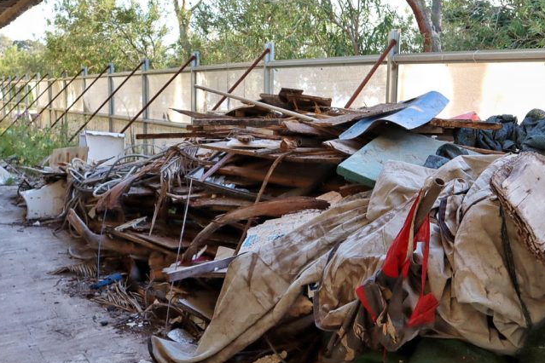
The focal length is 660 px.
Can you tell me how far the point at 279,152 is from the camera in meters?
5.59

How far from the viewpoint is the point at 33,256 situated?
7.76 m

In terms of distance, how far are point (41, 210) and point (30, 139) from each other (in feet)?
35.4

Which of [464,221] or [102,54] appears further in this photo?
[102,54]

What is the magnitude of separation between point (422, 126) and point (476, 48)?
9966 mm

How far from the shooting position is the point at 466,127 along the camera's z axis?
5.41 metres

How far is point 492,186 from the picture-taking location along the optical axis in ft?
9.50

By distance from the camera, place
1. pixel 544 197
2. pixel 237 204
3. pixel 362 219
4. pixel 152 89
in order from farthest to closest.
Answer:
1. pixel 152 89
2. pixel 237 204
3. pixel 362 219
4. pixel 544 197

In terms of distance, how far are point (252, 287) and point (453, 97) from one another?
3.69 m

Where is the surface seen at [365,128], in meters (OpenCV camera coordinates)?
(0.73, -0.42, 5.18)

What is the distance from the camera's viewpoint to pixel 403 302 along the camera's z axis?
10.3 feet

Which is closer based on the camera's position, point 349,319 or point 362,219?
point 349,319

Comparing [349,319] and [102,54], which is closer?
[349,319]

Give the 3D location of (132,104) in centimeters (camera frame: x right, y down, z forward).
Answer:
(-318, -175, 1507)

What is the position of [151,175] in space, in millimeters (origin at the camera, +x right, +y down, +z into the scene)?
(-1338, -59, 7292)

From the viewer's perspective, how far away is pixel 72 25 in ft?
79.9

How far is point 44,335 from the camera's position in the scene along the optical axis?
5.32m

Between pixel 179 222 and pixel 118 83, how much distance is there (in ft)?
35.2

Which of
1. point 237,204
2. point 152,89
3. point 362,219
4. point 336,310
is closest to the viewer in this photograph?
point 336,310

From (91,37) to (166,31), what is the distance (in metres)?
2.69

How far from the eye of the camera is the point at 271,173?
558 centimetres

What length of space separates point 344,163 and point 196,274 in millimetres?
1373

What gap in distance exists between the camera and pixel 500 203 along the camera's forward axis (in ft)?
9.84
